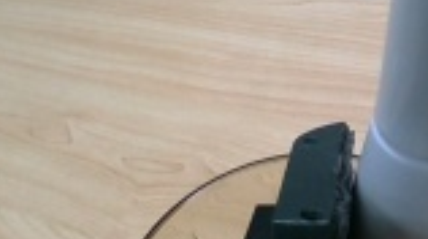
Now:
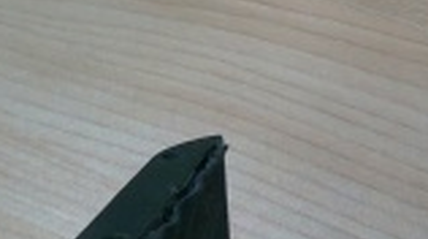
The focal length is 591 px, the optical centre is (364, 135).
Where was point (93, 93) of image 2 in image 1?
out of view
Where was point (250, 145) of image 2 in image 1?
out of view
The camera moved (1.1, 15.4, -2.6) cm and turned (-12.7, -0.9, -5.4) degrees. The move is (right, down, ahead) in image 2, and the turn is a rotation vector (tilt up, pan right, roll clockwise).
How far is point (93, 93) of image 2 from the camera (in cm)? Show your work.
In image 1: out of view, so can't triangulate
Depth ~ 17.8 cm
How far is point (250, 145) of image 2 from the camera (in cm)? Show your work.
In image 1: out of view, so can't triangulate
Depth ~ 16.6 cm
